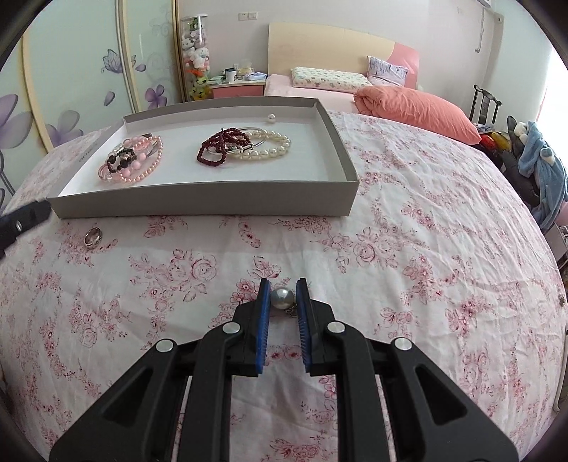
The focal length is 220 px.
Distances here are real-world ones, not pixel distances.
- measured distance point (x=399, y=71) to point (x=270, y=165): 2.2 meters
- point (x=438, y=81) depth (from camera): 1.5 meters
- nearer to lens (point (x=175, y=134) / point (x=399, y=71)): point (x=175, y=134)
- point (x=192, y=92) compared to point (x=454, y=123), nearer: point (x=454, y=123)
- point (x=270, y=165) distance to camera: 0.2 meters
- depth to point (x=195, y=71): 1.5 meters
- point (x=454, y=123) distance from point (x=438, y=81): 1.6 meters
